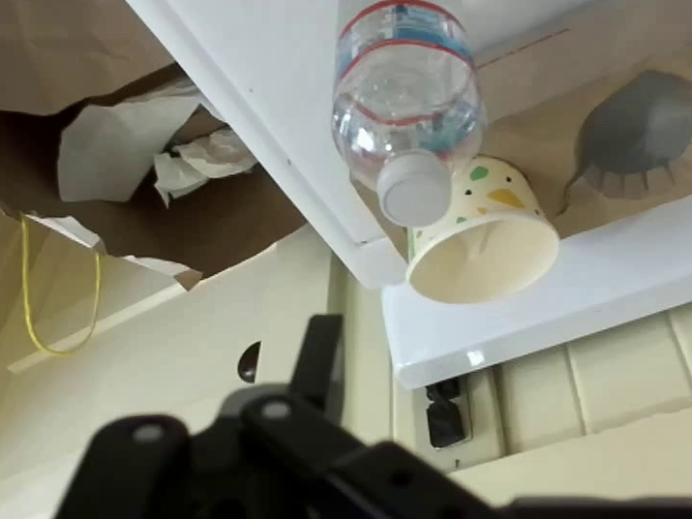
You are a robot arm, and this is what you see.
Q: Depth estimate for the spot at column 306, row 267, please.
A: around 812 mm
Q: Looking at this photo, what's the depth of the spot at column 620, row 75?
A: around 361 mm
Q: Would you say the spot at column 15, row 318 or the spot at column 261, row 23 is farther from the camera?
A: the spot at column 15, row 318
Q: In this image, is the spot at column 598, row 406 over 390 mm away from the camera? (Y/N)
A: Y
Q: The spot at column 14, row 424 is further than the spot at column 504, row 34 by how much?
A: around 892 mm
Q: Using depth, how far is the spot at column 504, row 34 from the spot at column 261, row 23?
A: around 147 mm
